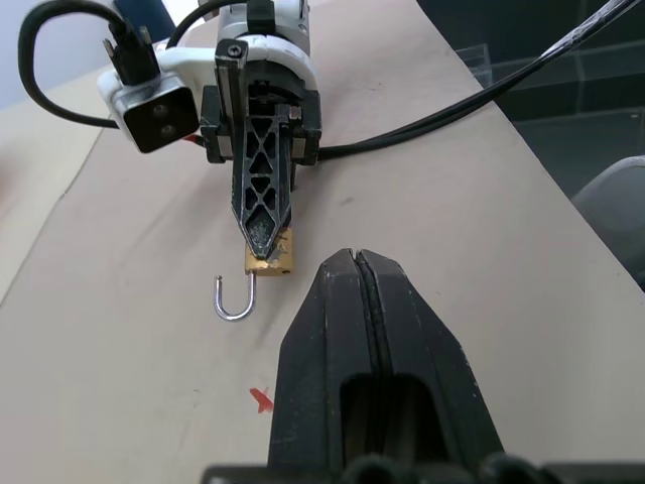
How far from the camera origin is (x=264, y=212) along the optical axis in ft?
0.63

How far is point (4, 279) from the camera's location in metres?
0.33

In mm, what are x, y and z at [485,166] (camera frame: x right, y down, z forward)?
(95, -45, 231)

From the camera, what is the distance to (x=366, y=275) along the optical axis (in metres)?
0.08

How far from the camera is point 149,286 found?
0.26 meters

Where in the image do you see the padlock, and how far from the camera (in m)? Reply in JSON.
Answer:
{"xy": [269, 253], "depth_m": 0.185}

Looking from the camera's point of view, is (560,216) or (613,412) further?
(560,216)

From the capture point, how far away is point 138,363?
0.22 metres

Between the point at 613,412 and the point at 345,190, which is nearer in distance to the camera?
the point at 613,412

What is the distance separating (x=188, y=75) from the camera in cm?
20.9

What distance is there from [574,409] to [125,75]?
0.25 m

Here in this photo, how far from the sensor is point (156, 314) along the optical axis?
0.24m

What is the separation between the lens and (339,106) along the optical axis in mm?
323

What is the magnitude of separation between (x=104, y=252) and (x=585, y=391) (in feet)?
1.03

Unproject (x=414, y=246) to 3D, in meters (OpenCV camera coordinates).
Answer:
(0.049, 0.002, 0.212)

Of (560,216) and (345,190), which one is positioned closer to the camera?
(560,216)

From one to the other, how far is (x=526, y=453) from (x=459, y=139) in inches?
7.11

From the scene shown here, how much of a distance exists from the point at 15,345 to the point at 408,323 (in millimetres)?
310
